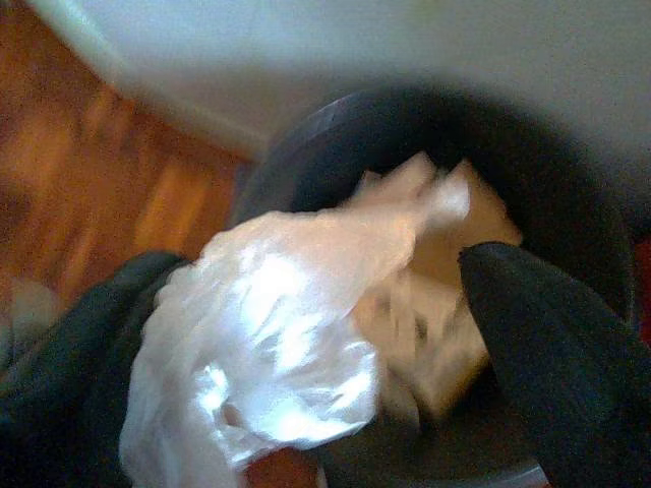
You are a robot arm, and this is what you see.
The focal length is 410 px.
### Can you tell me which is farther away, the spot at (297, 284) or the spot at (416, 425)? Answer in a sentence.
For the spot at (297, 284) versus the spot at (416, 425), the deeper object is the spot at (416, 425).

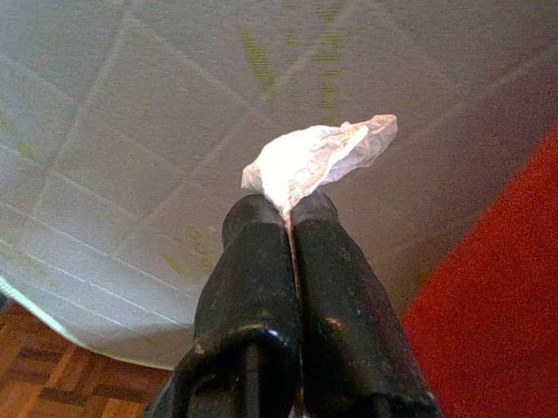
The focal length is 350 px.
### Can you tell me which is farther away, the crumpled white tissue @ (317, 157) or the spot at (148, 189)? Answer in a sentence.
For the crumpled white tissue @ (317, 157) versus the spot at (148, 189), the deeper object is the spot at (148, 189).

